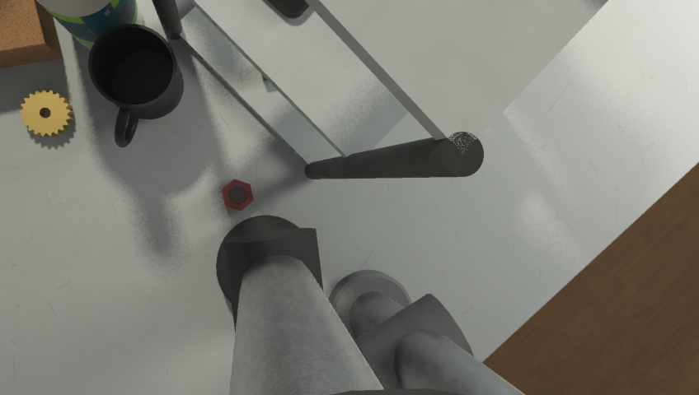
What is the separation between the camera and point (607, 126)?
780 millimetres

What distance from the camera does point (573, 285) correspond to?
1.629 meters

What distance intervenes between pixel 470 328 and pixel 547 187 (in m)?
0.205

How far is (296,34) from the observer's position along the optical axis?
18.23 inches

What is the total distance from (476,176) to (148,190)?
1.278 ft

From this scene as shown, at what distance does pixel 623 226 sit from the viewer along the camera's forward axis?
2.589 feet

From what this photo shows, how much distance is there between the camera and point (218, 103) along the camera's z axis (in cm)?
67.7

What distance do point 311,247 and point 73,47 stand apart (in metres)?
0.353

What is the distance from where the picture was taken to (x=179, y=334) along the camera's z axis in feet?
2.216

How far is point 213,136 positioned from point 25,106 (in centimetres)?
19.2

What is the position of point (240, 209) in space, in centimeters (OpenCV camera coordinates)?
(-12.2, 1.3, 66.9)

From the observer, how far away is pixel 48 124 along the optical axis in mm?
625

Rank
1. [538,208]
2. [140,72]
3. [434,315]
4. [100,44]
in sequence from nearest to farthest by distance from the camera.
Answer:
[434,315], [100,44], [140,72], [538,208]

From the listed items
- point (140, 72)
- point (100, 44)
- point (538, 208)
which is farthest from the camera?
point (538, 208)

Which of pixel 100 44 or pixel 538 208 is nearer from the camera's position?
pixel 100 44

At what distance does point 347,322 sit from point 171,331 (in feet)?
0.648

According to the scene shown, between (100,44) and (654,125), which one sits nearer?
(100,44)

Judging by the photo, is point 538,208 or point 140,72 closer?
point 140,72

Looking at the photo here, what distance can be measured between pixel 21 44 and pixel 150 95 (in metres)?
0.132

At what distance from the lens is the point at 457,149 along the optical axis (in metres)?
0.264

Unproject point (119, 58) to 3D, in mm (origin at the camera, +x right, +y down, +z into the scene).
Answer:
(-246, -148, 640)

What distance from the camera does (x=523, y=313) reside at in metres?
0.763

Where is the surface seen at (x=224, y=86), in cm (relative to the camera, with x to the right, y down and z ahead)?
(-14.1, -12.5, 67.8)
